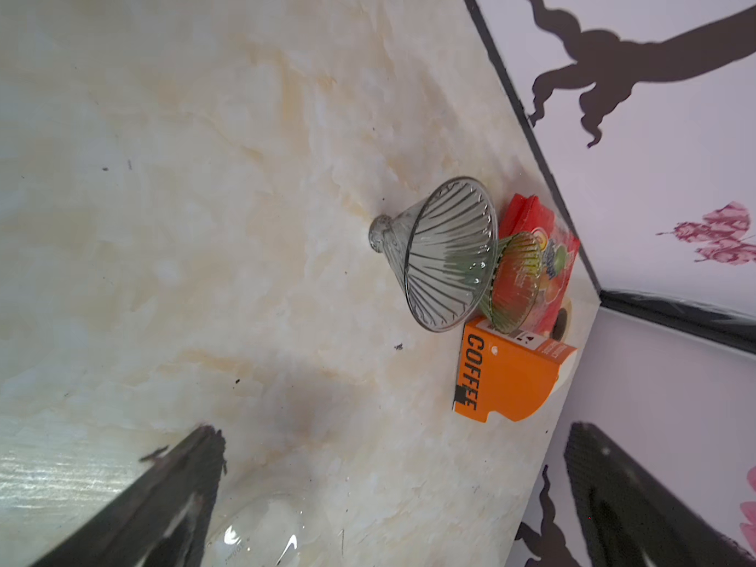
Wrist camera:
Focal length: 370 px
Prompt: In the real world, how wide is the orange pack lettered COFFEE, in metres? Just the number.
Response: 0.108

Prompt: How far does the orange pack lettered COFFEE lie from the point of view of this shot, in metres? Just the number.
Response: 0.411

